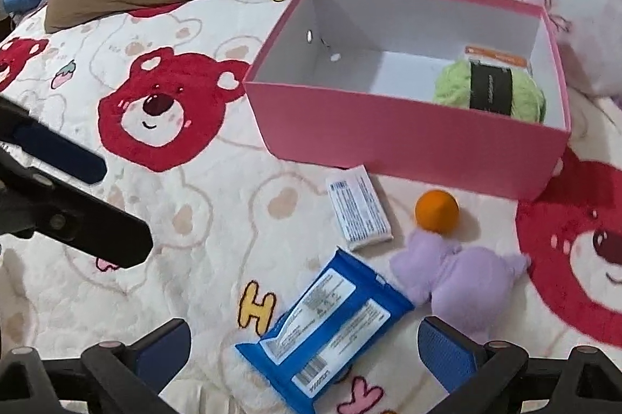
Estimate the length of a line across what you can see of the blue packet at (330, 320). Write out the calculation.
Real span: about 12.1 cm
Opposite edges: (272, 385), (375, 271)
Span in pixels = sqrt((375 - 272)^2 + (385 - 271)^2) = 154 px
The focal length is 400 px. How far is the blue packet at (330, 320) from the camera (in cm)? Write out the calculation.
Depth = focal length * real span / span in pixels = 400 * 12.1 / 154 = 31.4 cm
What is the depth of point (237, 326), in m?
0.333
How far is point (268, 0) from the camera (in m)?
0.572
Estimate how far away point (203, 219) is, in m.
0.393
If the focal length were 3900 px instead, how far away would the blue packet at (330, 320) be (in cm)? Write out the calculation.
Depth = focal length * real span / span in pixels = 3900 * 12.1 / 154 = 306.4 cm
